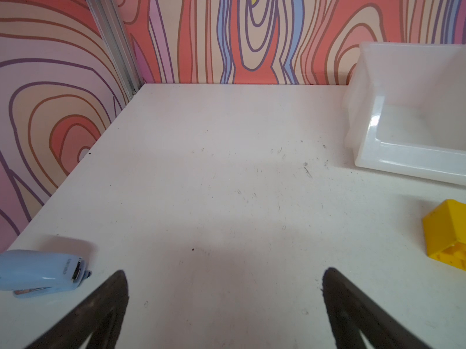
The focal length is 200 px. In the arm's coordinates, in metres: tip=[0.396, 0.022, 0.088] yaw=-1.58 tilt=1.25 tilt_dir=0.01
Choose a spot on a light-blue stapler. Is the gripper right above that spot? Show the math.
Light-blue stapler: at (35, 273)
Where the gripper would land: (226, 317)
Gap right in the image ~ -0.144 m
Gap up in the image ~ 0.023 m
Image right, in the arm's axes = (cos(yaw), sin(yaw)) = (cos(-1.58), sin(-1.58)) = (-0.009, -1.000)
Image up, in the arm's axes = (-sin(yaw), cos(yaw)) = (1.000, -0.009)
Move = gap right * image right + gap up * image up = -0.144 * (-0.009, -1.000) + 0.023 * (1.000, -0.009) = (0.024, 0.144) m
Goal = tip + move = (0.396, 0.022) + (0.024, 0.144) = (0.420, 0.166) m
Length of the move = sqrt(0.024**2 + 0.144**2) = 0.146 m
Lined up (within 0.02 m)? 0.146 >= 0.02, so no
